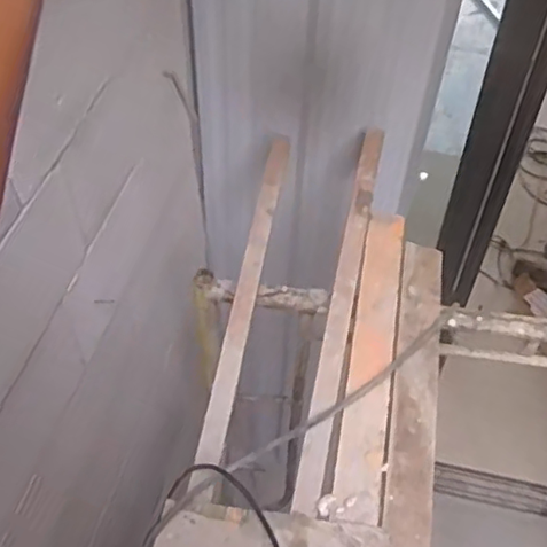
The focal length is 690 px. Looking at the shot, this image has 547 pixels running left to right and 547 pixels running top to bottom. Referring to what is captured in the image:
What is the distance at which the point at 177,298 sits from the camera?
1751mm

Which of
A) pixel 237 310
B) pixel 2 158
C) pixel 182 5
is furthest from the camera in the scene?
pixel 182 5

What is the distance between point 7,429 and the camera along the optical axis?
0.993 meters

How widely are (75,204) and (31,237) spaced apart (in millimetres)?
102

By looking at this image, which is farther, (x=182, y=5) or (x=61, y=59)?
(x=182, y=5)

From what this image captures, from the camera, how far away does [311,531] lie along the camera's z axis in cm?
92.7

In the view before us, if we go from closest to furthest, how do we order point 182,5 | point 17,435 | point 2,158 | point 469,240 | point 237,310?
point 2,158 < point 17,435 < point 237,310 < point 182,5 < point 469,240

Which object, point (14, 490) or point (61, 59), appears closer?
point (61, 59)

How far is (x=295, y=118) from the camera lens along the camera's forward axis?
1.510 meters

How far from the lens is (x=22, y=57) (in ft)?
0.764

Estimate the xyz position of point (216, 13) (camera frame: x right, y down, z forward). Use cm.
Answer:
(-11.3, -51.3, 137.9)

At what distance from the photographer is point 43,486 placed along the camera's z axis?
1.184 meters

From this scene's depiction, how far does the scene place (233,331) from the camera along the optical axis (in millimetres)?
1115

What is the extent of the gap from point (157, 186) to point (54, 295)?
45.7 cm

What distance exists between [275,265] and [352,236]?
1.746 ft

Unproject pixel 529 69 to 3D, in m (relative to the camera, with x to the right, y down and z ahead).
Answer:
(0.504, -0.402, 1.350)

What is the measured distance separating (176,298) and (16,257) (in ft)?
2.632

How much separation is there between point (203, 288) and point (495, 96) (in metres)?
0.734

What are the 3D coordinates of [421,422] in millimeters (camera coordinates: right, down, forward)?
(223, 225, 1029)

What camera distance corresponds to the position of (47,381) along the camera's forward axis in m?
1.074

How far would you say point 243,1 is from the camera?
1347 mm

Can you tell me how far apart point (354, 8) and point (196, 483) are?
0.860 metres

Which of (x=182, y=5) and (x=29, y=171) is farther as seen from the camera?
(x=182, y=5)
